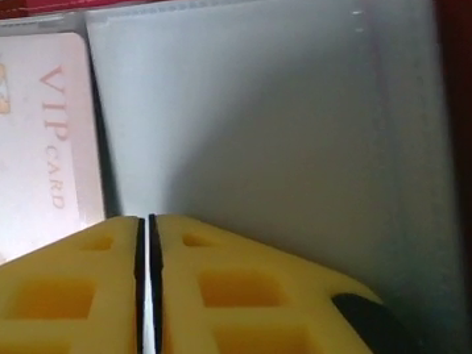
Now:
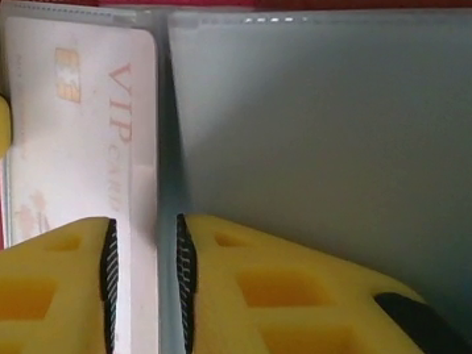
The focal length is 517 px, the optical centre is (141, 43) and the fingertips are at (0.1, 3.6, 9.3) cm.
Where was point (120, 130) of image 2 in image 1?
[56, 130]
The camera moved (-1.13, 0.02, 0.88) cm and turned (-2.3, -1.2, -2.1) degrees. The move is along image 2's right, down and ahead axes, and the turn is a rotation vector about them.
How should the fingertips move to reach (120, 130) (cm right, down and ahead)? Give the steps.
Same point in image 1: (56, 130)
Lens distortion: small
With the camera's turn undone = (56, 130) rotated by (2.3, 1.2, 2.1) degrees = (65, 106)
Shift in x = 65 - 120 = -55 px
Pixels from centre = 65 - 141 = -76 px
Depth = (focal length * move right - pixels from centre * move ahead) / shift = (517 * (-1.13) - (-76) * 0.88) / (-55) = (-584.21 - (-66.88)) / (-55) = -517.33 / (-55) = 9.4 cm
Right of the camera = (x - centre x) * depth / focal length = (120 - 141) * 9.4 / 517 = -0.4 cm
Down from the camera = (y - centre y) * depth / focal length = (130 - 43) * 9.4 / 517 = 1.6 cm
From the fingertips = (right, down, depth) - fingertips = (-0.4, 1.6, 9.4) - (0.1, 3.6, 9.3) = (-0.5, -2.0, 0.1) cm
Would closing now pinch that exact spot? maybe
